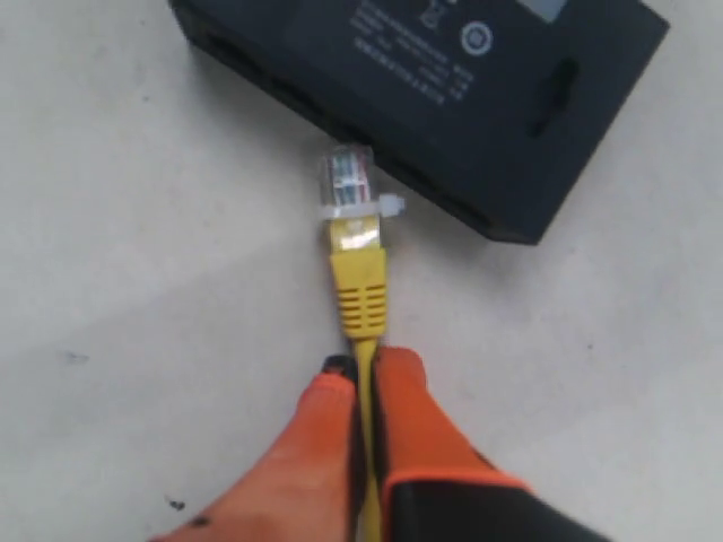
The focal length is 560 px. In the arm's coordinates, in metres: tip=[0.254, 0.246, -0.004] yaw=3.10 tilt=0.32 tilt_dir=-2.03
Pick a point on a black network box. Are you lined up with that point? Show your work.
Black network box: at (486, 102)
Spot straight below the gripper: (361, 393)
Offset right in the picture ≈ 0.017 m
Offset up in the picture ≈ 0.063 m
Picture right, in the arm's axes = (cos(yaw), sin(yaw)) = (cos(3.10), sin(3.10)) = (-0.999, 0.042)
Picture up, in the arm's axes = (-sin(yaw), cos(yaw)) = (-0.042, -0.999)
Move = offset right * picture right + offset up * picture up = 0.017 * (-0.999, 0.042) + 0.063 * (-0.042, -0.999) = (-0.020, -0.062) m
Goal = tip + move = (0.254, 0.246) + (-0.020, -0.062) = (0.234, 0.184) m
Distance to move = sqrt((-0.020)^2 + (-0.062)^2) = 0.065 m
Lined up (within 0.02 m)? 0.065 >= 0.02, so no
